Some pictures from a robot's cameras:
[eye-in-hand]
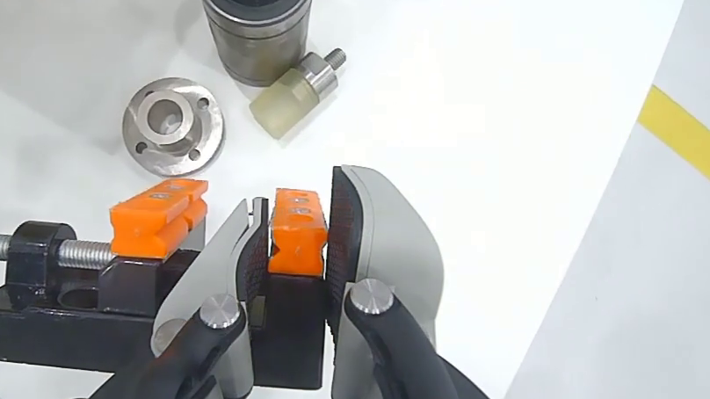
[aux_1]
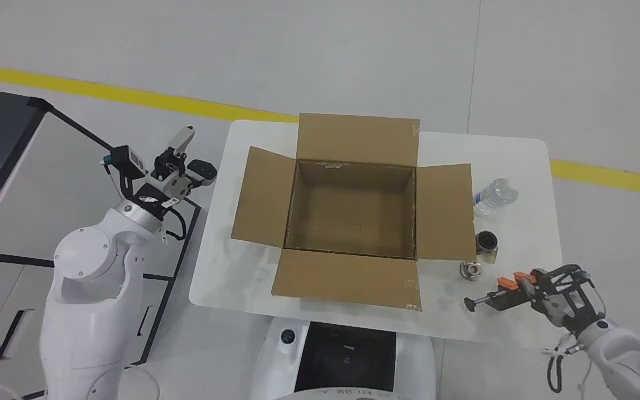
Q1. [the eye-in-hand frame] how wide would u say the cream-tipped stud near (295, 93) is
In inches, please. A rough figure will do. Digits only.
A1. 1

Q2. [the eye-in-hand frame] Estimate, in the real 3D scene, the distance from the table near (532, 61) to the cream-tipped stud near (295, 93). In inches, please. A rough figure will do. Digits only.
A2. 6

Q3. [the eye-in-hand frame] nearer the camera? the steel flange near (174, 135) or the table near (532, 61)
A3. steel flange

